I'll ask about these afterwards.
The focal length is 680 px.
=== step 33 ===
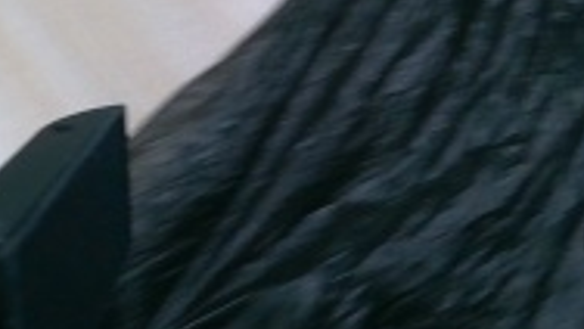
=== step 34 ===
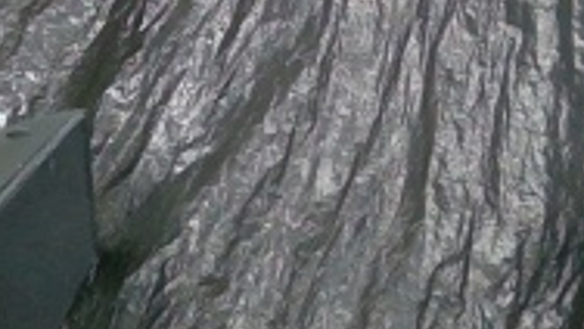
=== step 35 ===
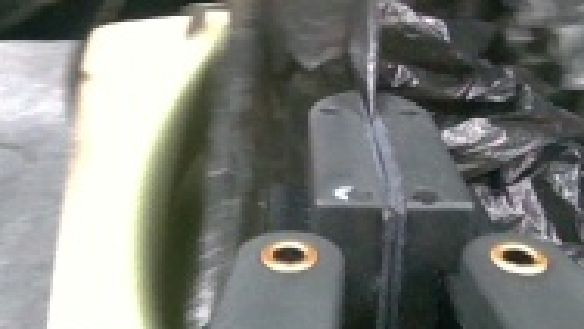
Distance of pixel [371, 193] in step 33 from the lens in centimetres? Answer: around 15.8 cm
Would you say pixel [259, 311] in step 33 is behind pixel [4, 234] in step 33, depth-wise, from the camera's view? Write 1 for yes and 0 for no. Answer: 1
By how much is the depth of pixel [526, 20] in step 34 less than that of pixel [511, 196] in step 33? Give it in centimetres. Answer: 3.7 cm
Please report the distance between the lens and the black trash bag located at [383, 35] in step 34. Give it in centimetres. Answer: around 12.2 cm
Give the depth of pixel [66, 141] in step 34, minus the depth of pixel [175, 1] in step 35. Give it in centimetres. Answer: -120.8 cm
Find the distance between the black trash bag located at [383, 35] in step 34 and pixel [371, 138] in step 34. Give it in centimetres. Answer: around 2.0 cm
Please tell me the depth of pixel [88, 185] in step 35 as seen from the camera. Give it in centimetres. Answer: around 43.0 cm
